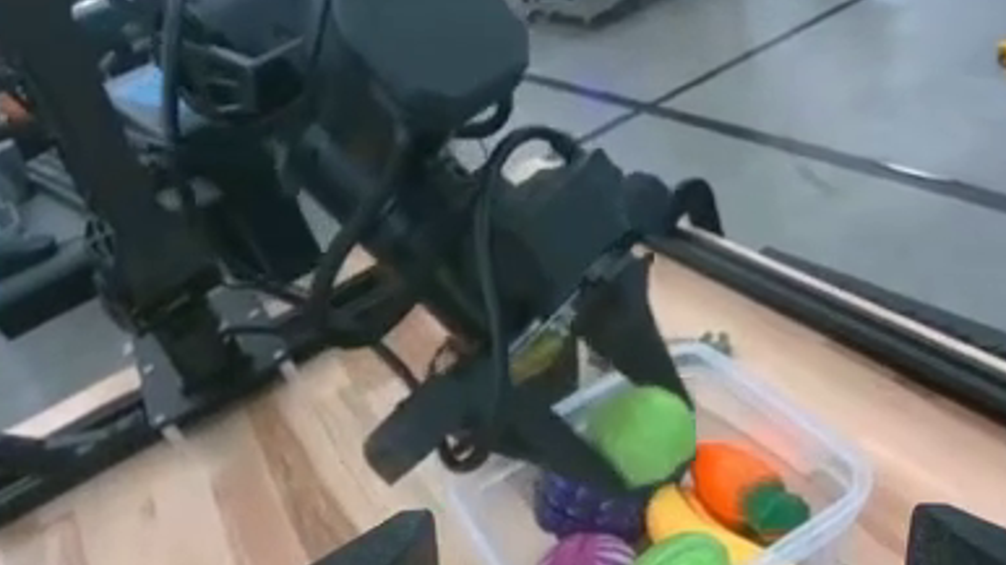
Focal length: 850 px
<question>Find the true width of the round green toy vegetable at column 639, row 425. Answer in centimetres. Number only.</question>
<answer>4.5</answer>
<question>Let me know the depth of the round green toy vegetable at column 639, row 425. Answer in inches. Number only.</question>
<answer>14.9</answer>
